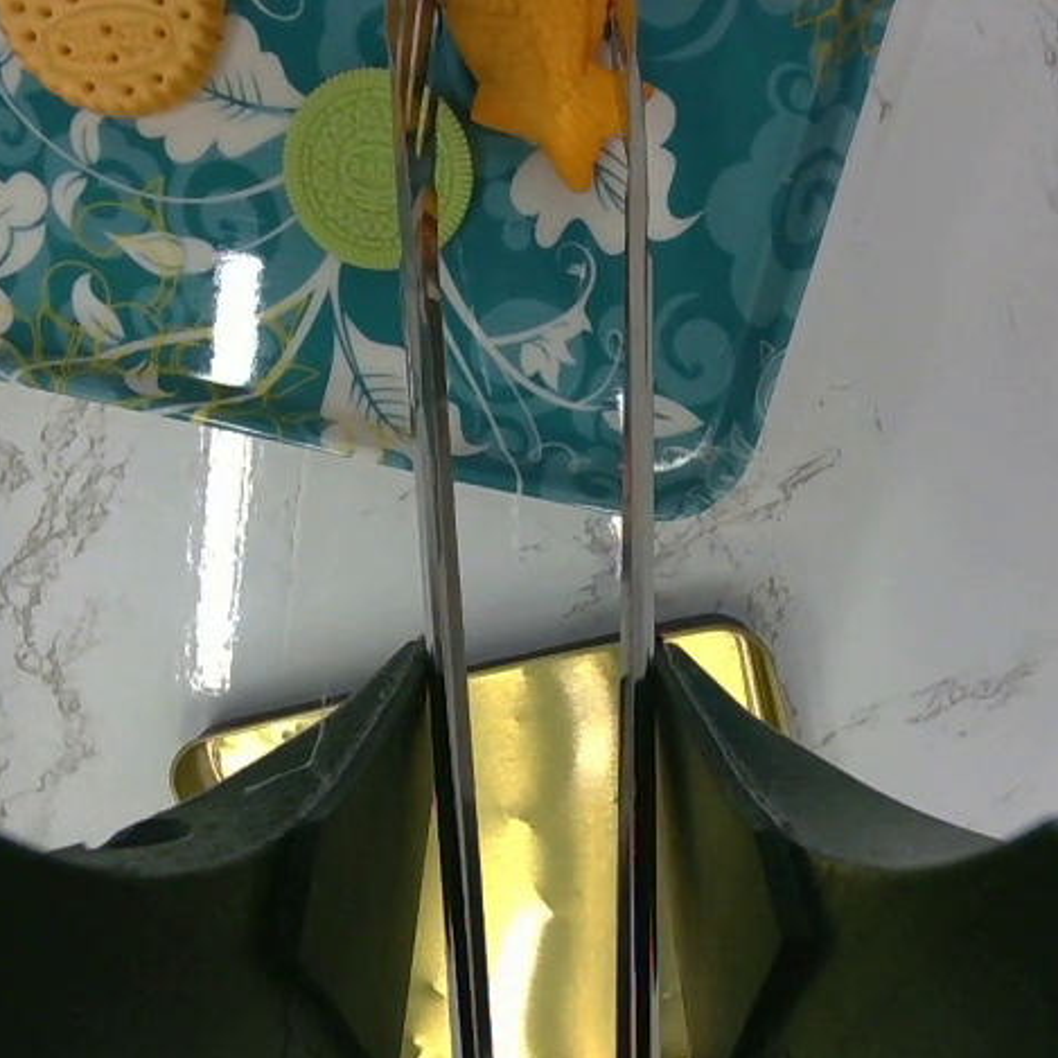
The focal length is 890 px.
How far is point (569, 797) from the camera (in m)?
0.268
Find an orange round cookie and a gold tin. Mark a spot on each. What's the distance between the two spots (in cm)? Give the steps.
Orange round cookie: at (116, 55), depth: about 19.5 cm
Gold tin: at (542, 713), depth: about 25.9 cm
Difference across the image: about 18.5 cm
Depth difference = 25.9 - 19.5 = 6.4 cm
Distance = sqrt(difference across the image^2 + depth difference^2) = sqrt(18.5^2 + 6.4^2) = 19.6 cm
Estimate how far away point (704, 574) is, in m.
0.249
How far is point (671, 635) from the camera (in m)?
0.243
